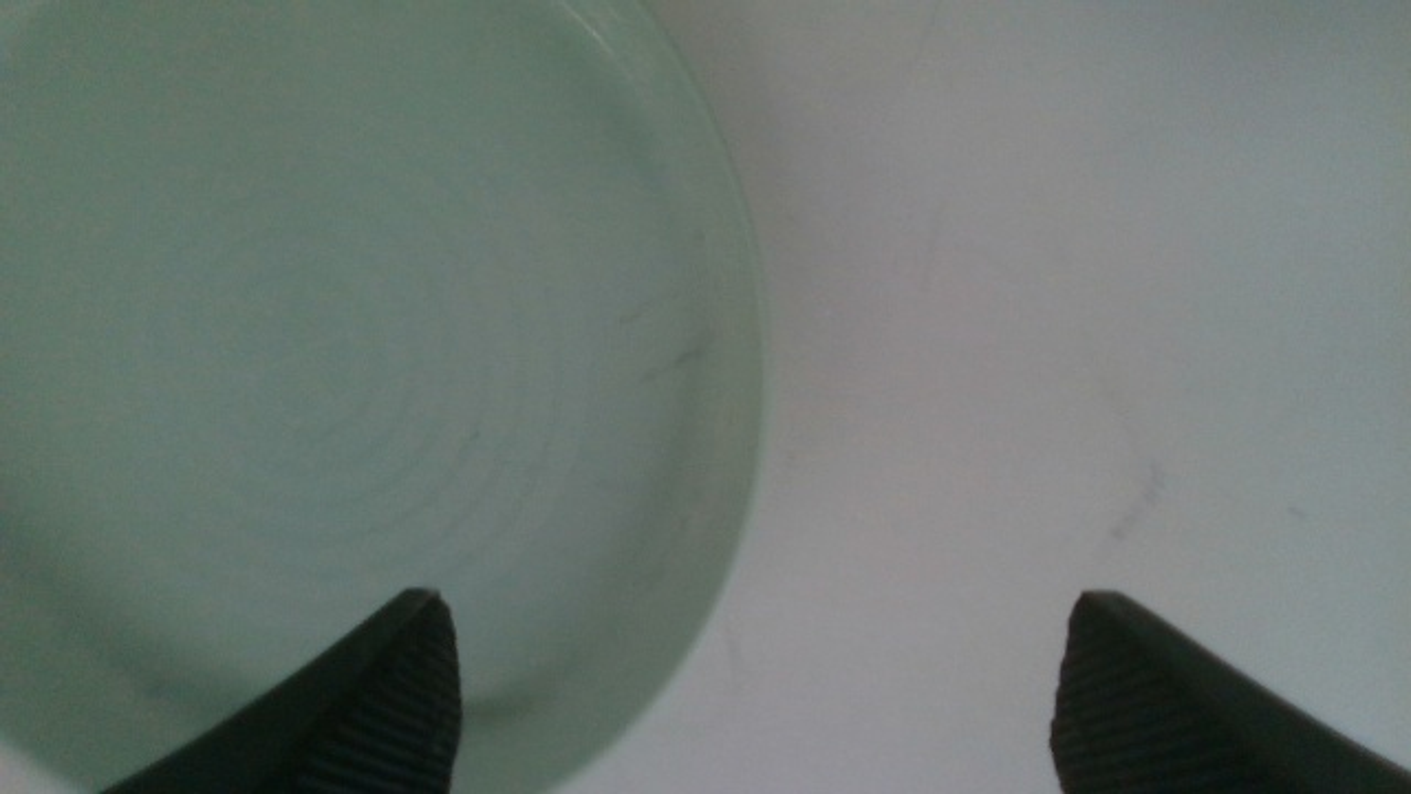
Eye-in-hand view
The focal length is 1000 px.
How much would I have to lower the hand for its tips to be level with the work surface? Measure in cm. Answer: 7.1 cm
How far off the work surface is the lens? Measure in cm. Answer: 18.3 cm
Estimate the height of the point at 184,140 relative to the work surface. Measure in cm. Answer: 0.0 cm
